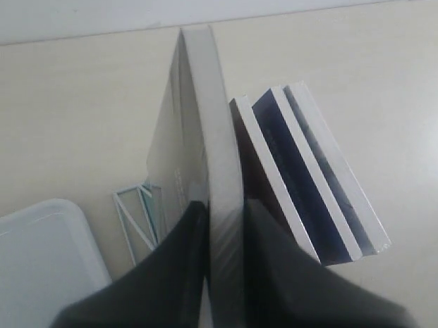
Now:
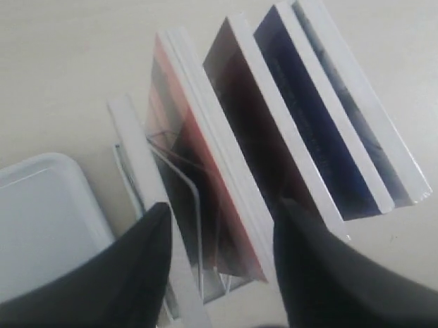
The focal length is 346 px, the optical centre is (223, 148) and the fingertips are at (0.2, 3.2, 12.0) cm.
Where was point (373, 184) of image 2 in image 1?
[346, 236]
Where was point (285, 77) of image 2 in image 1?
[276, 145]
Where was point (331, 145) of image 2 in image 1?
[312, 201]
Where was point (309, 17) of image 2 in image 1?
[296, 99]
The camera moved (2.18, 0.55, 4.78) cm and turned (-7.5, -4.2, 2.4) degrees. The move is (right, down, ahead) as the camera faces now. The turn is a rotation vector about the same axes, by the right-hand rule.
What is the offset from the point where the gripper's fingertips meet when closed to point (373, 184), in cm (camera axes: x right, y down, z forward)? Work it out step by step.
In image 1: (346, 236)
Lens distortion: small
Corrected for the turn = (346, 236) rotated by (7.5, 4.2, -2.4) degrees = (375, 185)
Disparity in x = 375 − 373 = 2 px, too small to triangulate
Depth by eye ≈ 19.5 cm
Right of the camera = (x − centre x) × depth / focal length = (373 − 223) × 19.5 / 346 = 8.5 cm
Down from the camera = (y − centre y) × depth / focal length = (184 − 148) × 19.5 / 346 = 2.0 cm
From the fingertips = (right, down, depth) − fingertips = (8.5, 2.0, 19.5) − (0.2, 3.2, 12.0) = (8.3, -1.2, 7.5) cm
Between the fingers? no
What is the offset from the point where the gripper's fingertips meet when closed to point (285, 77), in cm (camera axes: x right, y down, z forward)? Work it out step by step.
In image 1: (276, 145)
Lens distortion: small
Corrected for the turn = (276, 145) rotated by (7.5, 4.2, -2.4) degrees = (302, 96)
Disparity in y = 96 − 77 = 19 px
Pixels from centre = 96 − 148 = -52 px
Depth = (focal length × move down − pixels from centre × move ahead) / disparity = (346 × 0.55 − (-52) × 4.78) / 19 = (190.3 − (-248.56)) / 19 = 438.86 / 19 = 23.1 cm
Right of the camera = (x − centre x) × depth / focal length = (285 − 223) × 23.1 / 346 = 4.1 cm
Down from the camera = (y − centre y) × depth / focal length = (77 − 148) × 23.1 / 346 = -4.7 cm
From the fingertips = (right, down, depth) − fingertips = (4.1, -4.7, 23.1) − (0.2, 3.2, 12.0) = (3.9, -7.9, 11.1) cm
Between the fingers? no
